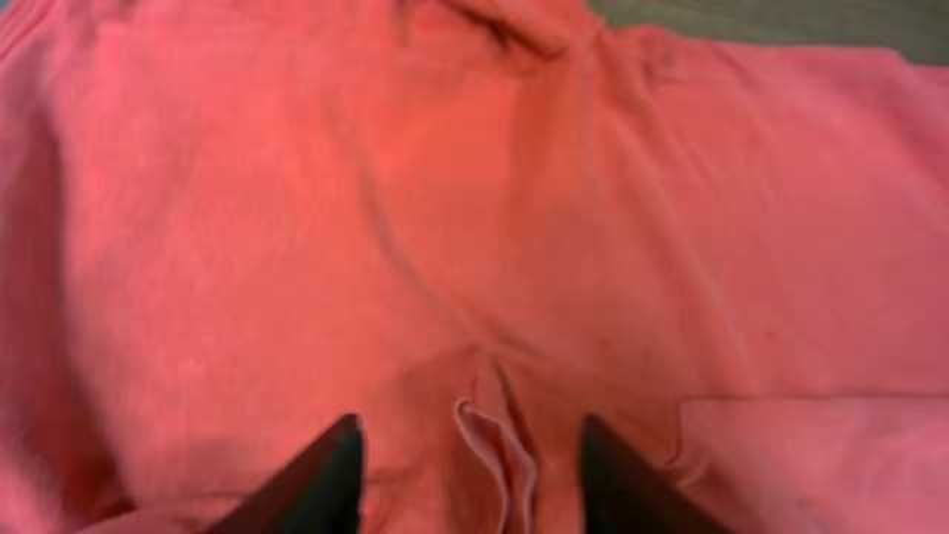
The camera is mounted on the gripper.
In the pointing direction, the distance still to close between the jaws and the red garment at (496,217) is 0.111 metres.
